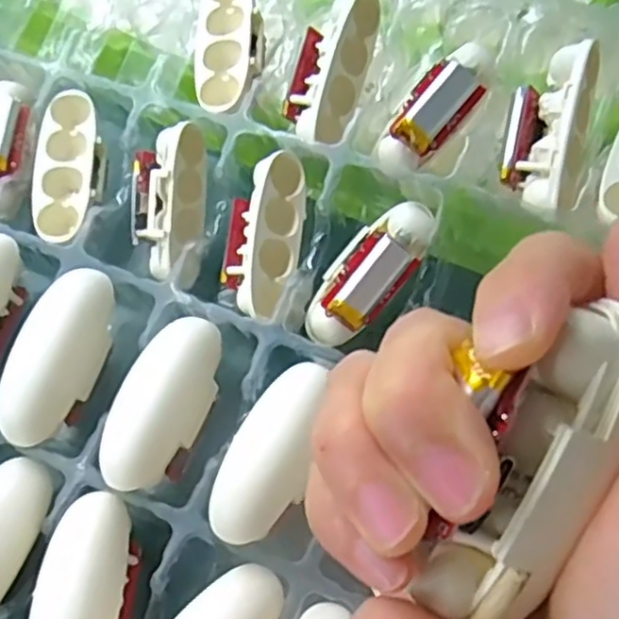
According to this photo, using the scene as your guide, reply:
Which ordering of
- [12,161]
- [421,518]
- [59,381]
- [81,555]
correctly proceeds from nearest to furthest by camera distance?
[421,518] < [81,555] < [59,381] < [12,161]

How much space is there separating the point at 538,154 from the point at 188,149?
134 mm

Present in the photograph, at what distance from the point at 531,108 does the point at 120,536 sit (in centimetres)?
21.2

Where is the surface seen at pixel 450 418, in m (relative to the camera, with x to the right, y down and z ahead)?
(0.022, 0.017, 0.106)

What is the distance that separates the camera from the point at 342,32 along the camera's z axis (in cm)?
26.5

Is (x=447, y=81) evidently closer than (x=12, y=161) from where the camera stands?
Yes

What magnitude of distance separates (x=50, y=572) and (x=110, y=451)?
42 millimetres

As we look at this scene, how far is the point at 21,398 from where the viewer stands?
0.798 ft

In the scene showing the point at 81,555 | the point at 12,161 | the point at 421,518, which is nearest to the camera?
the point at 421,518

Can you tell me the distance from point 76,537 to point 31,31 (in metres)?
0.242

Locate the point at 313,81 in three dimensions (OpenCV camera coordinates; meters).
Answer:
(0.002, -0.089, 0.270)

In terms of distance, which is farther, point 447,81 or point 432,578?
point 447,81

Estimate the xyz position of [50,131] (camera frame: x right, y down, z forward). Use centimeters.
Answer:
(-10.6, -7.3, 28.7)

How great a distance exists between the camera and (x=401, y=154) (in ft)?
0.859

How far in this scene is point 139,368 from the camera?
24.6cm

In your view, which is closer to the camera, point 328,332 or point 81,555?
point 81,555

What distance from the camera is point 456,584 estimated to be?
12.0cm

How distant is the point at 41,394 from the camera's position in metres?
0.245

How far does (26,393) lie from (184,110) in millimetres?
123

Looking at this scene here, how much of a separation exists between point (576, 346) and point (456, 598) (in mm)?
48

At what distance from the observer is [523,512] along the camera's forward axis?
113 mm

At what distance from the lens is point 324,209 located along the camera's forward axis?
25.8 cm

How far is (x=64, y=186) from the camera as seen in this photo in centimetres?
29.5
